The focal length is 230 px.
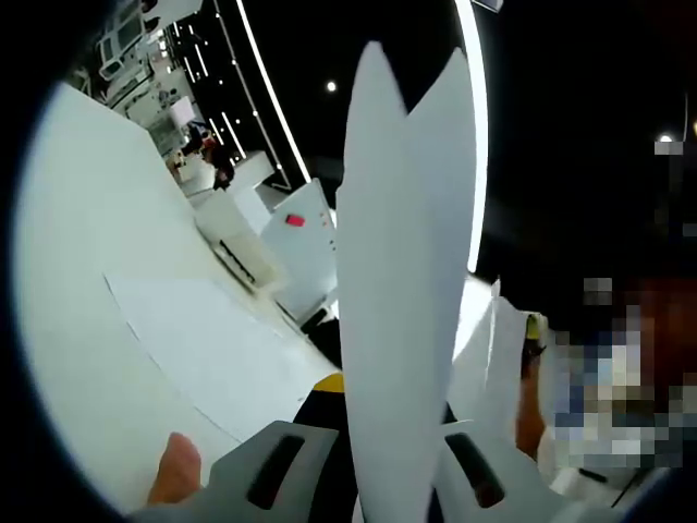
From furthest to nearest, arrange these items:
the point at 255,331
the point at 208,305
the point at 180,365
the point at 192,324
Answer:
the point at 255,331 → the point at 208,305 → the point at 192,324 → the point at 180,365

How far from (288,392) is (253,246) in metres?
0.582

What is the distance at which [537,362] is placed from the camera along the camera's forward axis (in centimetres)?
33.5

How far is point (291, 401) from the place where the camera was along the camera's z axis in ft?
0.807

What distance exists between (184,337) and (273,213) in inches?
40.63

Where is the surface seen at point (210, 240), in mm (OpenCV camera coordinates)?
(-501, -75, 619)

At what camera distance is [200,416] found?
0.087 meters

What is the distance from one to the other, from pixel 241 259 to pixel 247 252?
0.152ft

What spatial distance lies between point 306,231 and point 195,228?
777 millimetres

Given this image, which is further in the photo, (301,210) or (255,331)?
(301,210)

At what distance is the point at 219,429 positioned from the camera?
0.301 feet

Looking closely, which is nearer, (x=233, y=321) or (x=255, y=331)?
(x=233, y=321)

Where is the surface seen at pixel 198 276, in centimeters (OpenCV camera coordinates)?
(-27.2, 2.1, 30.3)

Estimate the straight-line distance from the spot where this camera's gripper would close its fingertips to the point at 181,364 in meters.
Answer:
0.129

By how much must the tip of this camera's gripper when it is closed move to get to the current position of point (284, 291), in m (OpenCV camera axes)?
(-0.507, 0.125, 1.260)

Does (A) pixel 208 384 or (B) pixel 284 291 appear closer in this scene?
(A) pixel 208 384

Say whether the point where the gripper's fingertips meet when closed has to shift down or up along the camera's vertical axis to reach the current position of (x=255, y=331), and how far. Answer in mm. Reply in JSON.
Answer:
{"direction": "down", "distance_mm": 81}

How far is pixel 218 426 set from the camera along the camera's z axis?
94mm

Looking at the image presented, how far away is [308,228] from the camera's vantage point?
130.3cm

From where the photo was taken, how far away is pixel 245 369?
0.213m

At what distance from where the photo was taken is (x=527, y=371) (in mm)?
339

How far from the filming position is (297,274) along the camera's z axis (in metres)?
1.402

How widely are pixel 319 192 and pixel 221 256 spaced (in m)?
0.757

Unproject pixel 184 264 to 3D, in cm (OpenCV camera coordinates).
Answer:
(-27.4, 0.1, 26.9)

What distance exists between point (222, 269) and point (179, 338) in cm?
48.8

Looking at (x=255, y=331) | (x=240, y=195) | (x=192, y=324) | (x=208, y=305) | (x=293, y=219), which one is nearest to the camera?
(x=192, y=324)
